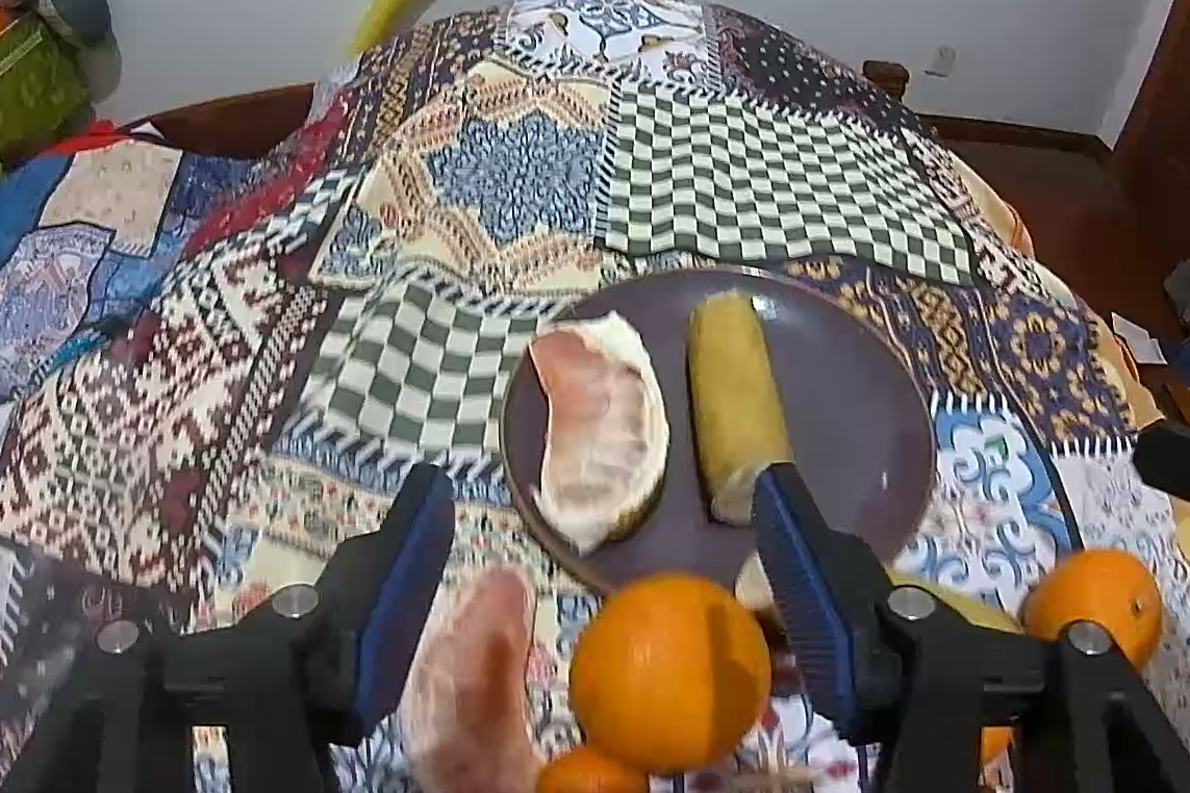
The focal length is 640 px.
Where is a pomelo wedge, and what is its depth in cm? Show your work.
Pixel: (605, 440)
Endpoints: (545, 434), (670, 432)
Span in pixels = √((670 - 545)² + (434 - 432)²) = 125 px
True span ≈ 5.1 cm
Depth = focal length · true span / span in pixels = 640 · 5.1 / 125 = 26.1 cm
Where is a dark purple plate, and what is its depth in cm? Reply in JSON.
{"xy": [866, 414], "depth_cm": 28.4}
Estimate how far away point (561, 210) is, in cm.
40.9
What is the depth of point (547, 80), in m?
0.49
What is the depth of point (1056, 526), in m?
0.24
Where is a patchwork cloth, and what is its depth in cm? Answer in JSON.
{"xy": [500, 186], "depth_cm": 41.6}
